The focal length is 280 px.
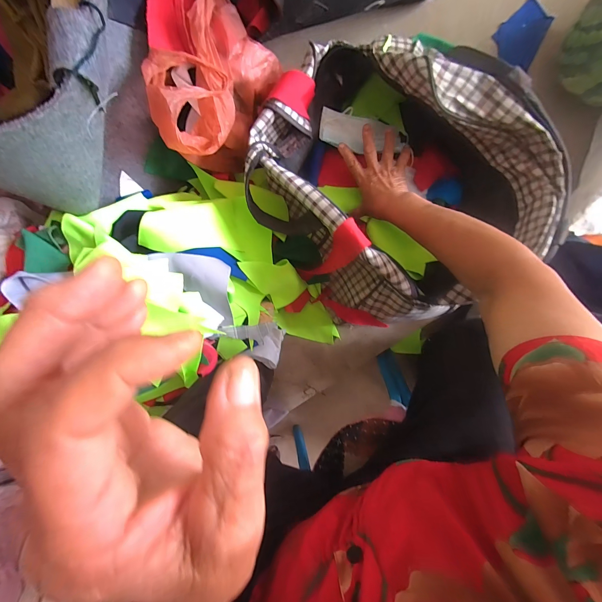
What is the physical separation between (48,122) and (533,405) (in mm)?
410

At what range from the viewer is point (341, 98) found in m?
0.509

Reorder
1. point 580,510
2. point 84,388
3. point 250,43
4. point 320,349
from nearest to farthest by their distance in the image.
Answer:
point 84,388 < point 580,510 < point 250,43 < point 320,349

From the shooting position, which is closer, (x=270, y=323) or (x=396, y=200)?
(x=396, y=200)

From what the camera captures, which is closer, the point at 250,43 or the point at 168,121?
the point at 168,121

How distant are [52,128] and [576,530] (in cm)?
42.4

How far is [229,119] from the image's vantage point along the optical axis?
0.400 m

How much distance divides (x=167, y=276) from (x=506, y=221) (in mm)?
534

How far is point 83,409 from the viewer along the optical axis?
0.070 metres

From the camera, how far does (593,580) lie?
0.122 meters

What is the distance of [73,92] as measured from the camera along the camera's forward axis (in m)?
0.213

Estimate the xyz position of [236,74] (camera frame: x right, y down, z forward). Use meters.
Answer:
(-0.098, -0.346, 0.425)

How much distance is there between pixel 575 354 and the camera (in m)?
0.191

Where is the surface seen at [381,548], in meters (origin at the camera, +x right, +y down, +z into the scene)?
(0.059, 0.181, 0.203)

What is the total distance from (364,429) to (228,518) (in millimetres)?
441

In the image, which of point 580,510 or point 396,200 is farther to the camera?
point 396,200

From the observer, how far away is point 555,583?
0.129m

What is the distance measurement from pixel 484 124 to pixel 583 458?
0.429m

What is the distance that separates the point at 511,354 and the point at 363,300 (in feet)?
0.916

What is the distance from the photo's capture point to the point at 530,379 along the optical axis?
0.657 feet

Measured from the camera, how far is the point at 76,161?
0.285 metres

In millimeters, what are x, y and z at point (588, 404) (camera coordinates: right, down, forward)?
(168, 60, 163)

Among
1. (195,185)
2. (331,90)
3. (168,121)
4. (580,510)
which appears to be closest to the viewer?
(580,510)
